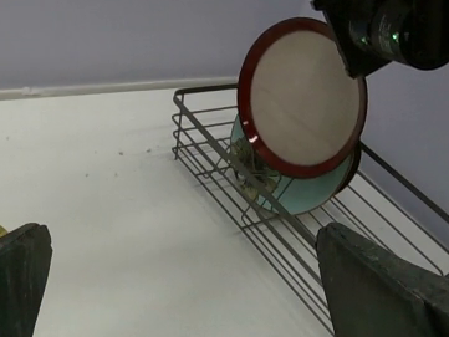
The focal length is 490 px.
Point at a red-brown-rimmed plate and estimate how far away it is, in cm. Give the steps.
Pixel: (302, 108)
Opposite edges: (257, 39), (341, 162)
Size in the image = √((341 - 257)² + (162 - 39)²) = 149 px
Actual size ≈ 19.6 cm
Depth = focal length · actual size / size in the image = 490 · 19.6 / 149 = 64.5 cm
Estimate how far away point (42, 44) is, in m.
0.74
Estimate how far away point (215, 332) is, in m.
0.53
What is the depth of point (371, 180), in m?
0.94
